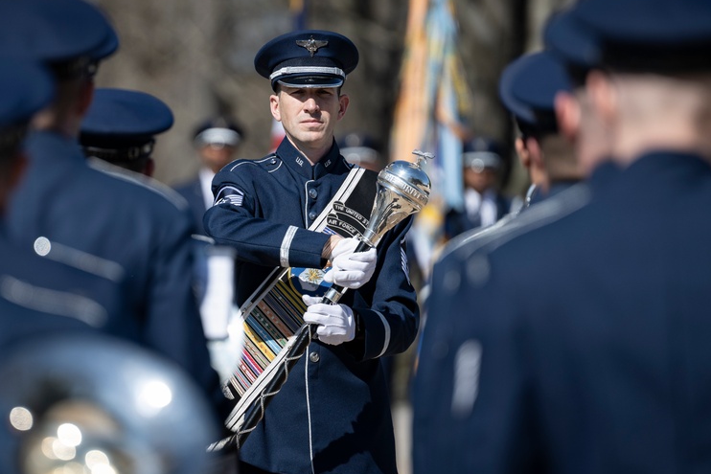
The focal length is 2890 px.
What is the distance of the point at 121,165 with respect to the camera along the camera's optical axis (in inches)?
327

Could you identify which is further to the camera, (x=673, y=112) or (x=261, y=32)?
(x=261, y=32)

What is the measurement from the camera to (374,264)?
337 inches

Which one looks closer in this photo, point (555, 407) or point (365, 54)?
point (555, 407)

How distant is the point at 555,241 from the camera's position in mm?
4970

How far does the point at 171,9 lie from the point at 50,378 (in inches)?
1470

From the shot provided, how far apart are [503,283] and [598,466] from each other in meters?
0.35

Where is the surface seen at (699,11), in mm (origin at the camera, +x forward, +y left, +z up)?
(4982, -592, 388)

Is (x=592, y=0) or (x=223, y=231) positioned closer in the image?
(x=592, y=0)

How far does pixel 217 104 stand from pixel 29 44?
3720cm

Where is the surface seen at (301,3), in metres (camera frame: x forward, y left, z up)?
(21.66, 0.41, 1.75)

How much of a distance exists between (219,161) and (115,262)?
13.8 m

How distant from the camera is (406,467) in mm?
18782

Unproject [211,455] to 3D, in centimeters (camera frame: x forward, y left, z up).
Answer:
(598, 30, -45)

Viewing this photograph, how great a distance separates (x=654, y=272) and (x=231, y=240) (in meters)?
3.91

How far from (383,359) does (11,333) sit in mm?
7878

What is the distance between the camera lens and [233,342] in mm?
8963

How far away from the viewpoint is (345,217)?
29.2 feet

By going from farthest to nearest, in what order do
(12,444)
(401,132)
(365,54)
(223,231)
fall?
1. (365,54)
2. (401,132)
3. (223,231)
4. (12,444)

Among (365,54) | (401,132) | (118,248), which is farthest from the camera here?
(365,54)

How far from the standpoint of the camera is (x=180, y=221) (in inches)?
247

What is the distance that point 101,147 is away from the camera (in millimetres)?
8289

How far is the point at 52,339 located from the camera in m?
4.68
